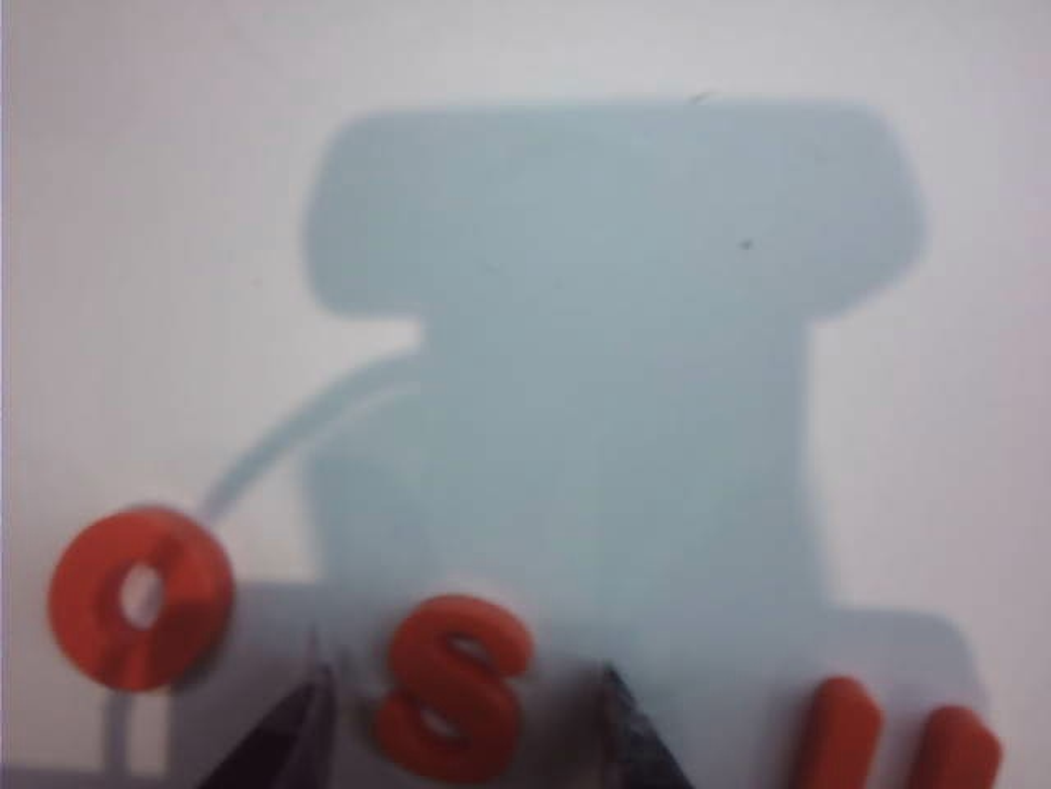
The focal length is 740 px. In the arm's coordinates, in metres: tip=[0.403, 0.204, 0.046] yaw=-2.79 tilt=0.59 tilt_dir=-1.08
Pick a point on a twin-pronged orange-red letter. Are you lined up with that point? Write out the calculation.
Twin-pronged orange-red letter: pixel (839, 738)
Where the gripper would land: (471, 672)
Offset right in the picture ≈ 0.049 m
Offset up in the picture ≈ -0.007 m
Picture right, in the arm's axes = (cos(yaw), sin(yaw)) = (cos(-2.79), sin(-2.79)) = (-0.939, -0.344)
Picture up, in the arm's axes = (-sin(yaw), cos(yaw)) = (0.344, -0.939)
Move = offset right · picture right + offset up · picture up = 0.049 · (-0.939, -0.344) + (-0.007) · (0.344, -0.939) = (-0.048, -0.010) m
Goal = tip + move = (0.403, 0.204) + (-0.048, -0.010) = (0.355, 0.194) m
Distance to move = √((-0.048)² + (-0.010)²) = 0.049 m
Lined up (within 0.02 m)? 0.049 ≥ 0.02, so no
